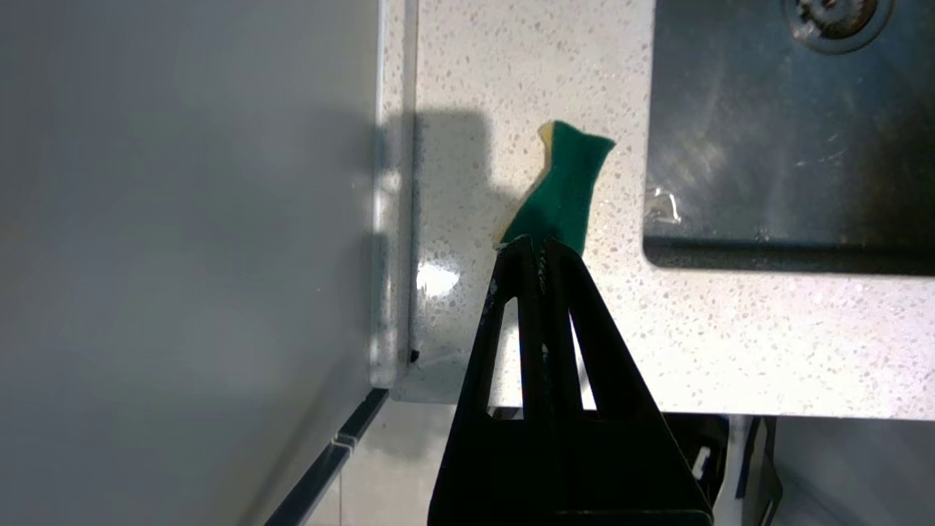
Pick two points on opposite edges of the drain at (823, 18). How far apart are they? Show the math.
Actual span ≈ 10.5 cm
Opposite edges: (787, 18), (887, 18)
Span in pixels = 887 - 787 = 100 px
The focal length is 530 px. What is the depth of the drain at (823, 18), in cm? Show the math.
Depth = focal length · actual span / span in pixels = 530 · 10.5 / 100 = 55.6 cm
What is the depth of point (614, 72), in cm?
34.7
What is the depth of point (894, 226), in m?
0.548
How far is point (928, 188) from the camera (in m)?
0.547
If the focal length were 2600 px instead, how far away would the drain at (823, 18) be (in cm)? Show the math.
Depth = focal length · actual span / span in pixels = 2600 · 10.5 / 100 = 273.0 cm
